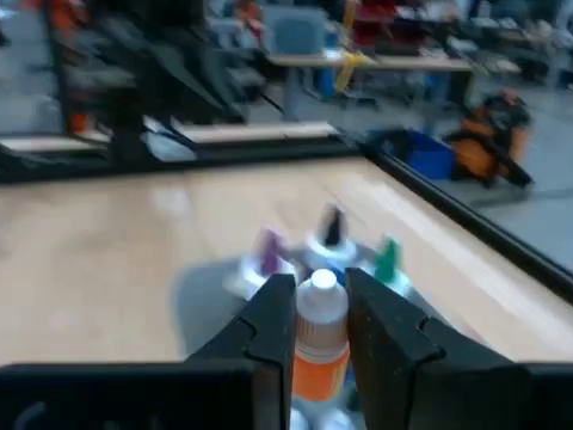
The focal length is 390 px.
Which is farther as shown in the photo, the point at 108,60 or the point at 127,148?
the point at 127,148

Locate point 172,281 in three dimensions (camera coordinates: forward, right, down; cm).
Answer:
(33.9, -10.1, 5.9)

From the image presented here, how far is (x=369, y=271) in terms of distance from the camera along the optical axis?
209 millimetres

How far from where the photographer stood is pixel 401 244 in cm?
42.3

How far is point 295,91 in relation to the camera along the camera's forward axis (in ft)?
8.280

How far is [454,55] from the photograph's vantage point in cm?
276.0

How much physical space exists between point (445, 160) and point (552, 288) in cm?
244.1

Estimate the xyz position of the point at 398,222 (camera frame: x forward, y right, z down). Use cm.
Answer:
(46.2, 13.3, 0.9)

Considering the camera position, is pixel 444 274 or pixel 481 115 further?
pixel 481 115

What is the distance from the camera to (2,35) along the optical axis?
81.37 inches

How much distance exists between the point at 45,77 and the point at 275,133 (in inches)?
82.13

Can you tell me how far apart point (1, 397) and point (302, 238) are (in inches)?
15.06

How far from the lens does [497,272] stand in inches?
15.37

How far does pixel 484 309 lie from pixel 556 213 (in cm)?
256.8

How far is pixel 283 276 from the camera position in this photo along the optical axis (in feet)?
0.325

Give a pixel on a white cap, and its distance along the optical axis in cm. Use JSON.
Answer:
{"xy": [315, 335], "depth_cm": 9.6}

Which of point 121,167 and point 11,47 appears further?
point 11,47

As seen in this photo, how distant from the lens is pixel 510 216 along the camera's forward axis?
2.329 m
